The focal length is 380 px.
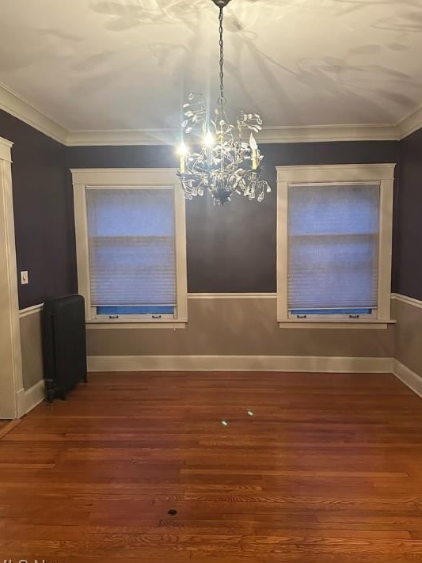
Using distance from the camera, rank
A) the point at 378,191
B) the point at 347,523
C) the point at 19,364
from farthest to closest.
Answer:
the point at 378,191, the point at 19,364, the point at 347,523

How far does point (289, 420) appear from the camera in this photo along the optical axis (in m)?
3.20

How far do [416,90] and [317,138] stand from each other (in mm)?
1165

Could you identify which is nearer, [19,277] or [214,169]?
[214,169]

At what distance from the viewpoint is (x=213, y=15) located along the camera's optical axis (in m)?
2.10

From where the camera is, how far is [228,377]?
4223mm

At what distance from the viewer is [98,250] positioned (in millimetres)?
4366

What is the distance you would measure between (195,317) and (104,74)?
2594 millimetres

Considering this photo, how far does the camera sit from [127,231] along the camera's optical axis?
14.2 feet

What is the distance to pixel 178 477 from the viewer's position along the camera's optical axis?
96.7 inches

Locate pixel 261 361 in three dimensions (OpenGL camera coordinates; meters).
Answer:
(0.59, -0.93, -4.40)

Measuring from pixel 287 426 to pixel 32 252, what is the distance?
2755 mm

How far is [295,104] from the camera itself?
3.36 meters

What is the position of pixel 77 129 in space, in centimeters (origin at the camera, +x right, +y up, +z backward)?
(-143, 163, -409)

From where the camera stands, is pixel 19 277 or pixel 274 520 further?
pixel 19 277

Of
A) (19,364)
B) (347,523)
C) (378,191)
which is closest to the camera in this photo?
(347,523)

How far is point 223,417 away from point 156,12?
9.64ft

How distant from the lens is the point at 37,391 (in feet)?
12.0

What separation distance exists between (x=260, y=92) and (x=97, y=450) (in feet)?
10.0

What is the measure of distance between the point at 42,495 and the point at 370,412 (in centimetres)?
262

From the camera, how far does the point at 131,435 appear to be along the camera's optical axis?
301 centimetres

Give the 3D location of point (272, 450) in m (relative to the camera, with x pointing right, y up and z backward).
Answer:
(0.45, -1.23, -2.76)

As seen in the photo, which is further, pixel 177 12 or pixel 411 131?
pixel 411 131
